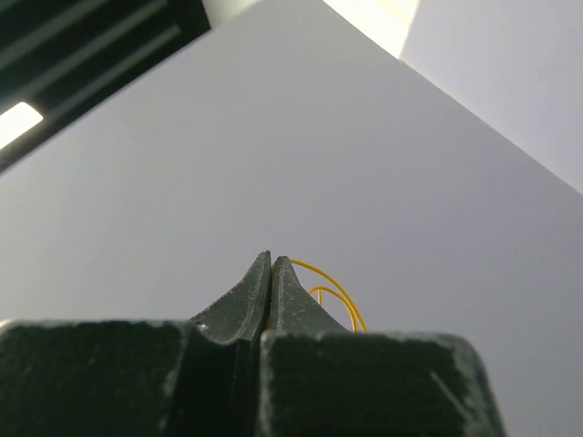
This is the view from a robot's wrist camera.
**Question:** Give the depth of the surface at (416, 268) relative to the camera. (in millimetres) Digits only.
**Answer:** 588

**Question:** Let me check the distance from the surface at (336, 202) to the surface at (317, 208). (in millimetres) Digits only.
**Answer:** 36

**Question:** Work out whether the surface at (317, 208) or the surface at (263, 29) is the more distant one.
**Answer:** surface at (263, 29)

**Question:** Distance, the surface at (263, 29) to the surface at (79, 66), in millimetres? Digits only.
**Answer:** 1065

**Question:** Of the surface at (79, 66) and the surface at (336, 202), which is a longer way from the camera?
**Answer:** surface at (79, 66)

**Question:** How far is the surface at (416, 268) to the surface at (86, 149), in millimetres? Digits only.
**Answer:** 640

